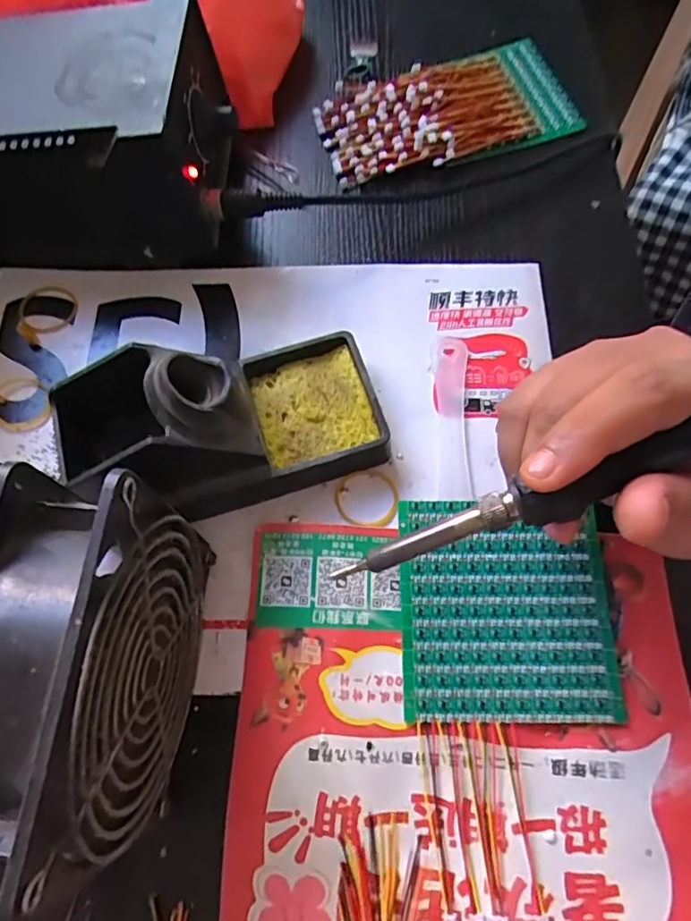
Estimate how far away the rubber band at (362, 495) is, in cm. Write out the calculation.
Edge pixels: (333, 498), (399, 498)
Physical size ≈ 3.3 cm
Size in pixels = 399 - 333 = 66 px
Focal length ≈ 580 px
Depth = focal length × physical size / size in pixels = 580 × 3.3 / 66 = 29.0 cm
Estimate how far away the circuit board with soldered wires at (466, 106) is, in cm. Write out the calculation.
Edge pixels: (321, 143), (561, 85)
Physical size ≈ 16.4 cm
Size in pixels = √((561 - 321)² + (143 - 85)²) = 247 px
Depth = focal length × physical size / size in pixels = 580 × 16.4 / 247 = 38.5 cm
